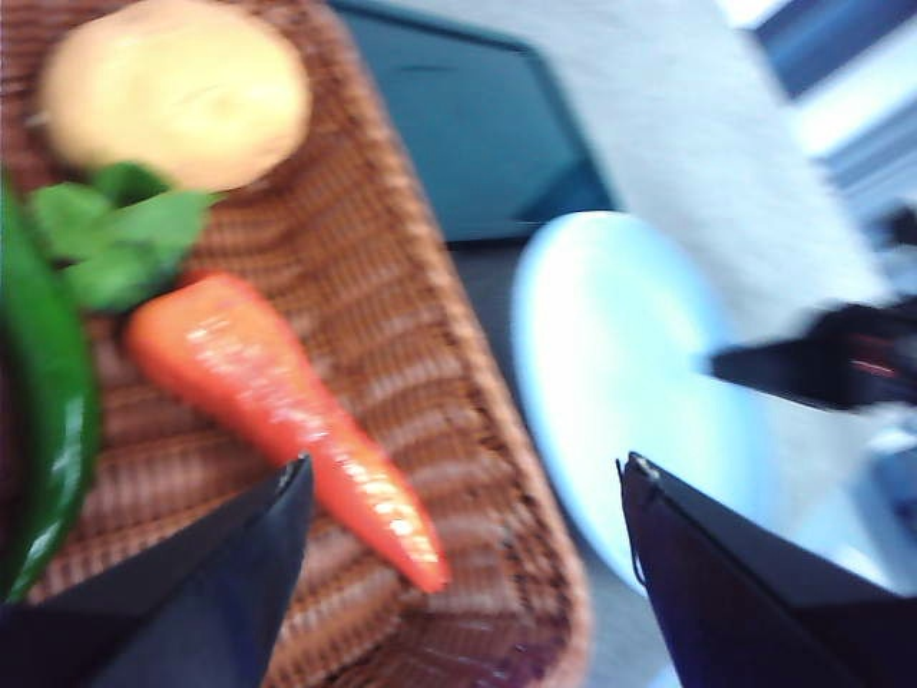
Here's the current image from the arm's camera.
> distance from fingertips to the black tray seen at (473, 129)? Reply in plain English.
Straight-line range from the fingertips to the black tray seen at (473, 129): 0.342 metres.
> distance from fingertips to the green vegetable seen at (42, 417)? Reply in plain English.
Straight-line range from the fingertips to the green vegetable seen at (42, 417): 0.136 metres.
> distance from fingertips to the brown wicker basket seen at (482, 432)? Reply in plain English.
Straight-line range from the fingertips to the brown wicker basket seen at (482, 432): 0.125 metres.
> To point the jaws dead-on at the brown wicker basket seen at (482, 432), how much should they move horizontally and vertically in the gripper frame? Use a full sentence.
In the gripper's frame, pointing the fingers straight at the brown wicker basket seen at (482, 432) calls for a shift of 0.004 metres to the right and 0.047 metres down.
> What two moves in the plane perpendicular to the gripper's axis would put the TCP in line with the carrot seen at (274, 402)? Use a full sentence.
The in-plane displacement from the gripper axis to the carrot seen at (274, 402) amounts to 0.066 metres to the left and 0.023 metres down.
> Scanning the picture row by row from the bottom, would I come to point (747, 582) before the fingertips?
Yes.
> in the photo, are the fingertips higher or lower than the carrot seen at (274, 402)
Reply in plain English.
The fingertips are lower in the photo.
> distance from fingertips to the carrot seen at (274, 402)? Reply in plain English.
Straight-line range from the fingertips to the carrot seen at (274, 402): 0.116 metres.
